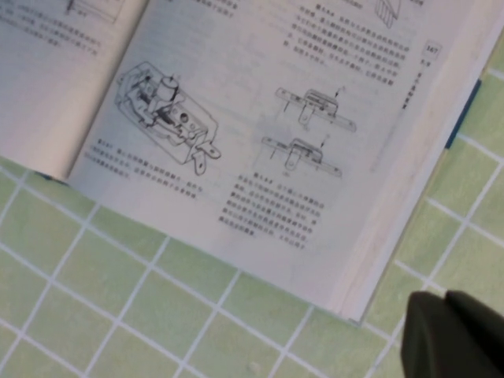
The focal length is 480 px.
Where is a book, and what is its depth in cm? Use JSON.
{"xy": [273, 133], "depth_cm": 27.5}
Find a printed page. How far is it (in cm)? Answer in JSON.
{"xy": [64, 46], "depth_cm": 27.6}
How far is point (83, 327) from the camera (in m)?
0.301
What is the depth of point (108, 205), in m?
0.277
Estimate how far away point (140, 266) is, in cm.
29.7
